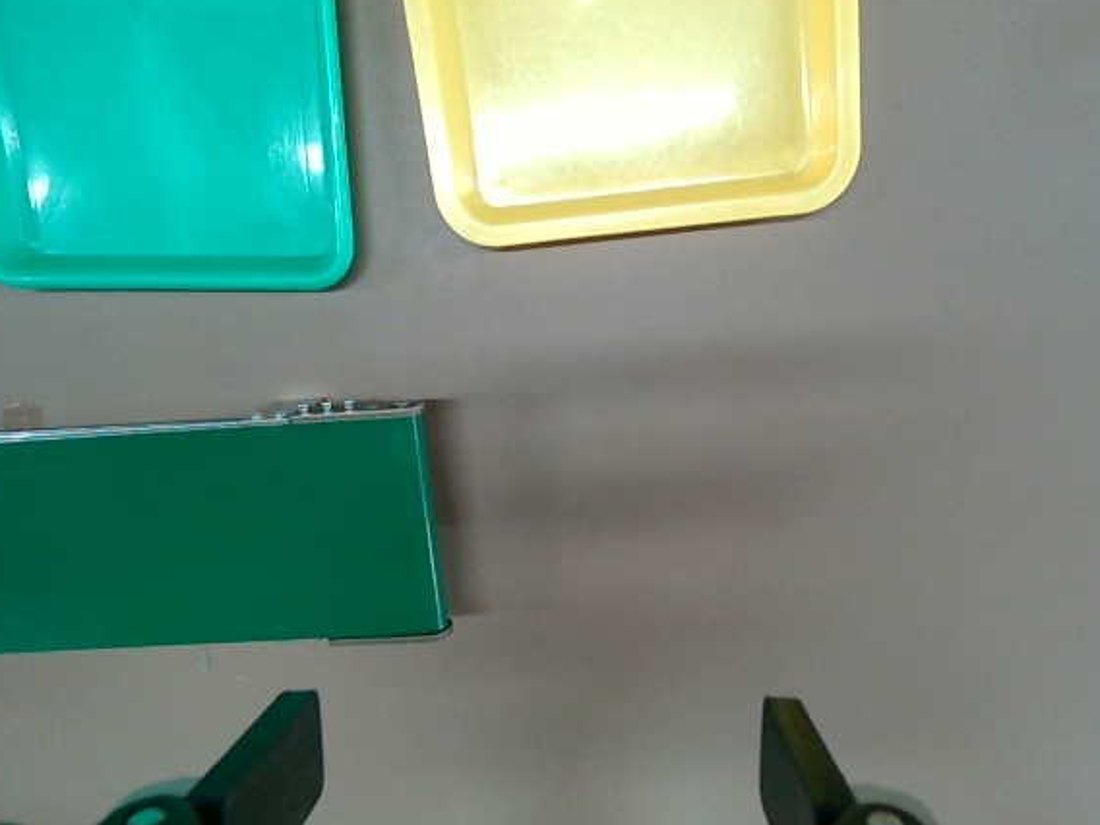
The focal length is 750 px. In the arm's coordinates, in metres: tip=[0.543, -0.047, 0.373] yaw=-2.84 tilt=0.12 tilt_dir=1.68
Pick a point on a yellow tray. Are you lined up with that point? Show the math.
Yellow tray: at (599, 105)
Going straight down, the gripper lands at: (588, 402)
Gap right in the image ≈ 0.009 m
Gap up in the image ≈ 0.195 m
Image right, in the arm's axes = (cos(yaw), sin(yaw)) = (cos(-2.84), sin(-2.84)) = (-0.955, -0.297)
Image up, in the arm's axes = (-sin(yaw), cos(yaw)) = (0.297, -0.955)
Move = gap right × image right + gap up × image up = 0.009 × (-0.955, -0.297) + 0.195 × (0.297, -0.955) = (0.049, -0.189) m
Goal = tip + move = (0.543, -0.047) + (0.049, -0.189) = (0.592, -0.236) m
Distance to move = √(0.049² + (-0.189)²) = 0.195 m
Lined up (within 0.02 m)? 0.195 ≥ 0.02, so no
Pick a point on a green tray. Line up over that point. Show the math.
Green tray: at (275, 525)
Going straight down, the gripper lands at: (588, 402)
Gap right in the image ≈ -0.202 m
Gap up in the image ≈ -0.066 m
Image right, in the arm's axes = (cos(yaw), sin(yaw)) = (cos(-2.84), sin(-2.84)) = (-0.955, -0.297)
Image up, in the arm's axes = (-sin(yaw), cos(yaw)) = (0.297, -0.955)
Move = gap right × image right + gap up × image up = -0.202 × (-0.955, -0.297) + (-0.066) × (0.297, -0.955) = (0.173, 0.123) m
Goal = tip + move = (0.543, -0.047) + (0.173, 0.123) = (0.716, 0.076) m
Distance to move = √(0.173² + 0.123²) = 0.212 m
Lined up to begin with (within 0.02 m)? 0.212 ≥ 0.02, so no
